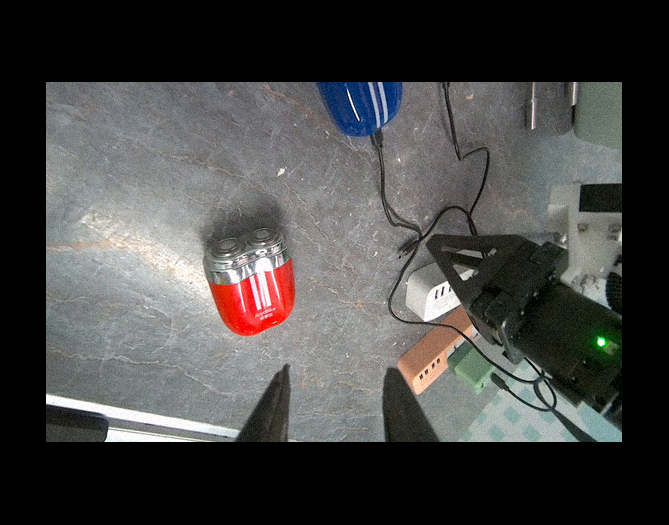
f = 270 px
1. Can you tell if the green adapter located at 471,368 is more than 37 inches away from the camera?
no
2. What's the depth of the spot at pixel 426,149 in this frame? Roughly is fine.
9 inches
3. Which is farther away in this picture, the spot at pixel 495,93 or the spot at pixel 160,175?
the spot at pixel 495,93
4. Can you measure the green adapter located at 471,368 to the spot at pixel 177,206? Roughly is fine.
15 inches
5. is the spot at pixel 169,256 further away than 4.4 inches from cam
yes
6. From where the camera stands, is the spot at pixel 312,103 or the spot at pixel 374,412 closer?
the spot at pixel 312,103
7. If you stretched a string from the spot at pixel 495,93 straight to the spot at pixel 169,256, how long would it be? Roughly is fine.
12 inches
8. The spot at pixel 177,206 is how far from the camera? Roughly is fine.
6 inches
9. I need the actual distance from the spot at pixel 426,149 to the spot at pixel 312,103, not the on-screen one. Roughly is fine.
5 inches
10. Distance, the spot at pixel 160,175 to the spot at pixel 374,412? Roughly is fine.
16 inches
